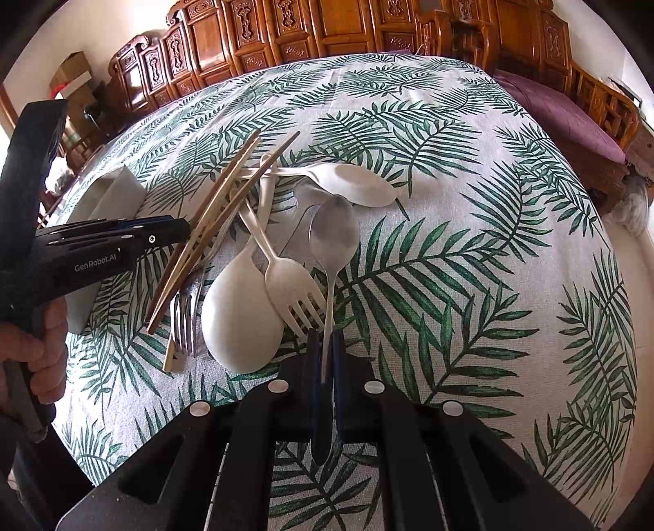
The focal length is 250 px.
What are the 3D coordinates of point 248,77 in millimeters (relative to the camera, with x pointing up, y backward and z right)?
(481, -448, -186)

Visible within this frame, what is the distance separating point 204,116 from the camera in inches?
14.21

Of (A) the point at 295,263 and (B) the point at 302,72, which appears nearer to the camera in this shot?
(A) the point at 295,263

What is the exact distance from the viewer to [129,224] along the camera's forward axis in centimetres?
14.4

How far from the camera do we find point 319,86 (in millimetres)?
316

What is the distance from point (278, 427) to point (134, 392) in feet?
0.492

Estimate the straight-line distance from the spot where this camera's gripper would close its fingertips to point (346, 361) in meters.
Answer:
0.033

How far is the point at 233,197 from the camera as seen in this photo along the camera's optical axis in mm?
190

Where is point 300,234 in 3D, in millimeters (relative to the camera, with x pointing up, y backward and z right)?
(28, -170, -17)

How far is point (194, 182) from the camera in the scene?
0.238 m

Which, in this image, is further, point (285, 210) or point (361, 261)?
point (285, 210)

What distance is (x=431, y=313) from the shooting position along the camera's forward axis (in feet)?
0.422

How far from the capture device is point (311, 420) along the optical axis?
7.0 cm

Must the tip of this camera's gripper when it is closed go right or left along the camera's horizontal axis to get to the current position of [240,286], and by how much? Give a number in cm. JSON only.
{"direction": "left", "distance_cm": 4.7}

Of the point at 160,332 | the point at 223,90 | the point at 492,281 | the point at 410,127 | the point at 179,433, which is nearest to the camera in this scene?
the point at 179,433

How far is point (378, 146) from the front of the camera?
0.207 m

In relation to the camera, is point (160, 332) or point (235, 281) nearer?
point (235, 281)

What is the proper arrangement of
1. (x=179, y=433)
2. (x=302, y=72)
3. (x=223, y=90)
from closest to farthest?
1. (x=179, y=433)
2. (x=302, y=72)
3. (x=223, y=90)

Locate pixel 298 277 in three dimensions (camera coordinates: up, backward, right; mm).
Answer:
(-1, -132, -14)

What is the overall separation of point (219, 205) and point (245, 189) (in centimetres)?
2.4

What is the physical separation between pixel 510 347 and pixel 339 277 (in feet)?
0.362

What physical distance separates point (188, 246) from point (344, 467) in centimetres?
16.8

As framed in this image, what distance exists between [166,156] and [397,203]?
35.2cm

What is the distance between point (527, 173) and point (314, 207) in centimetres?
20.4

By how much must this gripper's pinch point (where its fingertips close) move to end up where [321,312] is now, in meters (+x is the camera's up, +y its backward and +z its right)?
(0.017, -0.008, -0.004)

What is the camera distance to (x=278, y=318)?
12.9 cm

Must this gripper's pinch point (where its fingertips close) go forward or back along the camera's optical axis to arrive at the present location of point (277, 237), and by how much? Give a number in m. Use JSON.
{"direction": "forward", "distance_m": 0.044}
